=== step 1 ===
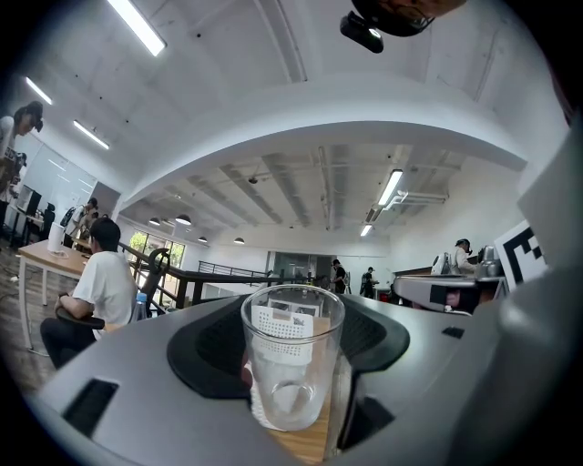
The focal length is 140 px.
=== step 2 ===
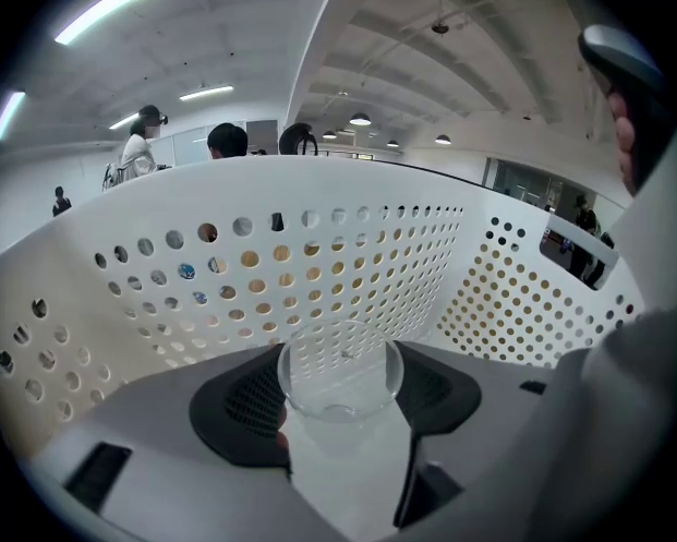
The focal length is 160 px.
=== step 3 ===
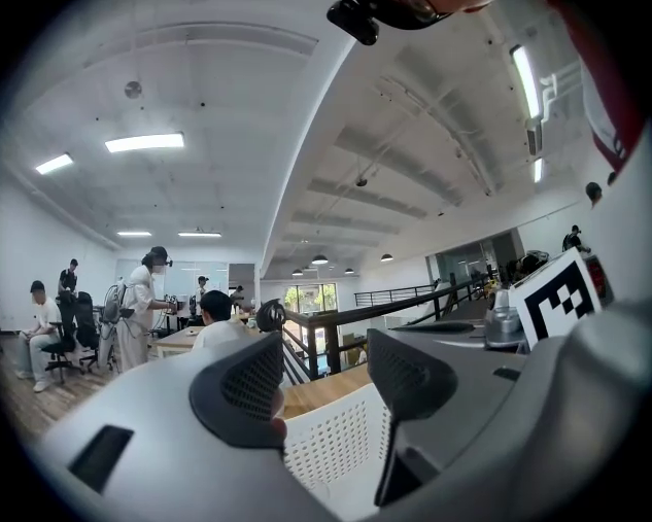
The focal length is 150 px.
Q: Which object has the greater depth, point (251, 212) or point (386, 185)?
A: Point (251, 212)
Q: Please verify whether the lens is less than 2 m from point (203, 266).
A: No
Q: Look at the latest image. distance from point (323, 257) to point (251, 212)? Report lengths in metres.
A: About 2.59 m
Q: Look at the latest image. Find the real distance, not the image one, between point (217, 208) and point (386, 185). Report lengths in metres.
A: About 4.69 m
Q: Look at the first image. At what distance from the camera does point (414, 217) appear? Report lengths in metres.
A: About 3.64 m
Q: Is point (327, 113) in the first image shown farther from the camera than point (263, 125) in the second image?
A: No
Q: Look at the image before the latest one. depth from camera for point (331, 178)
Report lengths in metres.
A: About 0.08 m
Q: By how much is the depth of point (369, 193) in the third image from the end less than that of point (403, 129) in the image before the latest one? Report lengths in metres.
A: 1.55 m
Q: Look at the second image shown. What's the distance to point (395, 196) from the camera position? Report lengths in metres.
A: About 0.10 m
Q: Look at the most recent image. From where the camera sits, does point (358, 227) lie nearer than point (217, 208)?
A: No
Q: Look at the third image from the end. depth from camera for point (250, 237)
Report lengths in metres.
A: About 7.16 m
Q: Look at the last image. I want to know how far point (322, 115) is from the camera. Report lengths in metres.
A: About 0.71 m
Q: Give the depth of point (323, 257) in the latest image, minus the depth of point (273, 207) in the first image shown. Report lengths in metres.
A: -0.93 m
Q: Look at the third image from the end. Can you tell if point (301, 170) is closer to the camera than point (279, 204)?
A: Yes
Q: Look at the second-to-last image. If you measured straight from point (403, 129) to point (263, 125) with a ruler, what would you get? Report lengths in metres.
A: About 5.34 m
